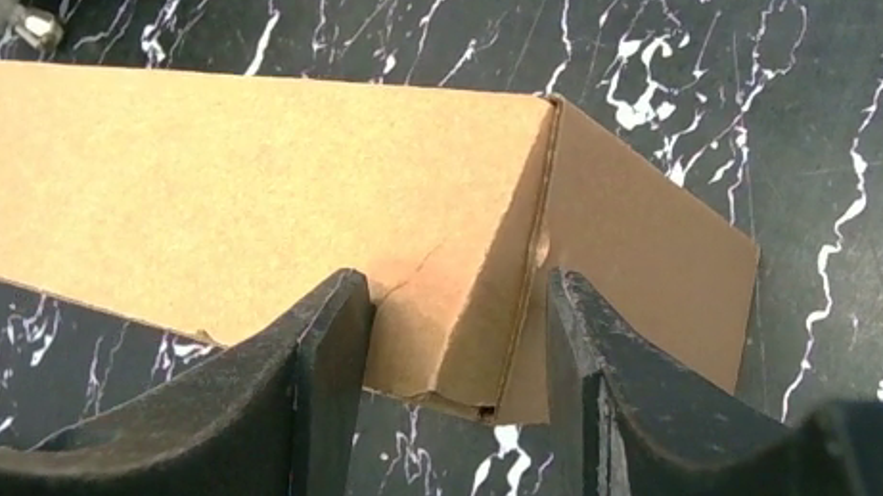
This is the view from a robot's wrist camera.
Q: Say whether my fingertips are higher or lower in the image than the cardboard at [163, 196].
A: Lower.
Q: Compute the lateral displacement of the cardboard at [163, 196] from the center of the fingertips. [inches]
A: Left: 2.6 in.
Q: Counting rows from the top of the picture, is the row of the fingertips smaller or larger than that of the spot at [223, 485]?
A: Smaller.
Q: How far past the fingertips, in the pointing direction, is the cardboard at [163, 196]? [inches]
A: Roughly 1.5 in.
